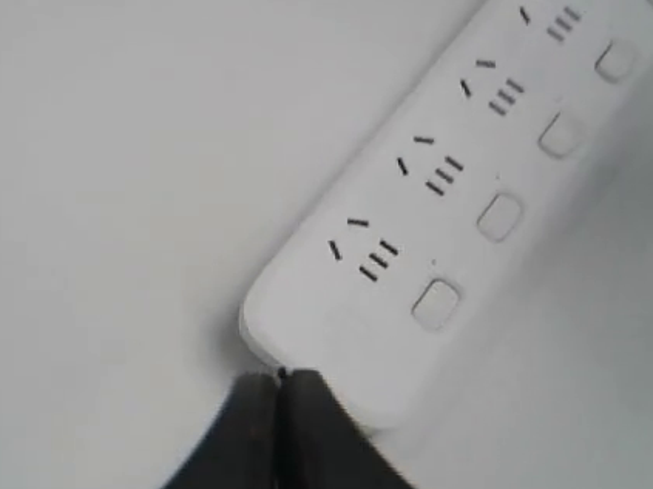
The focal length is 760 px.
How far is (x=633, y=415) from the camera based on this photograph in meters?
0.30

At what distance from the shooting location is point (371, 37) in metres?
0.34

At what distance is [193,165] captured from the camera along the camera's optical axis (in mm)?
307

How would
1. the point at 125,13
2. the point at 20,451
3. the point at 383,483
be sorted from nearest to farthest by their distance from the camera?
the point at 383,483, the point at 20,451, the point at 125,13

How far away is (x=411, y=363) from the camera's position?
0.873ft

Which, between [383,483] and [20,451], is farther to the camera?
[20,451]

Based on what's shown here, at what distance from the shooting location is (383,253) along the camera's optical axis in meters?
0.28

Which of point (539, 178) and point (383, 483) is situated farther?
point (539, 178)

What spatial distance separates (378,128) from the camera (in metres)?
0.32

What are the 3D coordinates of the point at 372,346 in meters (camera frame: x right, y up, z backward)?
(0.016, -0.035, -0.265)

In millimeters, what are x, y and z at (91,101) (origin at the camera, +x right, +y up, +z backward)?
(-97, 59, -310)

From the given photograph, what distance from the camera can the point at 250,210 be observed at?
302 millimetres

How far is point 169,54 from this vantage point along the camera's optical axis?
0.32 m

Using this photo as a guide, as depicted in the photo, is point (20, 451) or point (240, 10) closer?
point (20, 451)

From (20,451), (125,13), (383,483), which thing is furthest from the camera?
(125,13)

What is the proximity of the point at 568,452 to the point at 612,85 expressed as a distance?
146 millimetres

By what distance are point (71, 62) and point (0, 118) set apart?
3.8 cm

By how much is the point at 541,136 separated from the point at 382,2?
99 mm

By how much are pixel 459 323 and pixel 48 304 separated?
152mm

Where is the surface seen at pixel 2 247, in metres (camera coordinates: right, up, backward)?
(-0.124, -0.001, -0.284)

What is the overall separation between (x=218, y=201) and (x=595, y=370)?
6.36 inches

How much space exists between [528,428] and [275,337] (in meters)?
0.11

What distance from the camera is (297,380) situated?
0.365ft
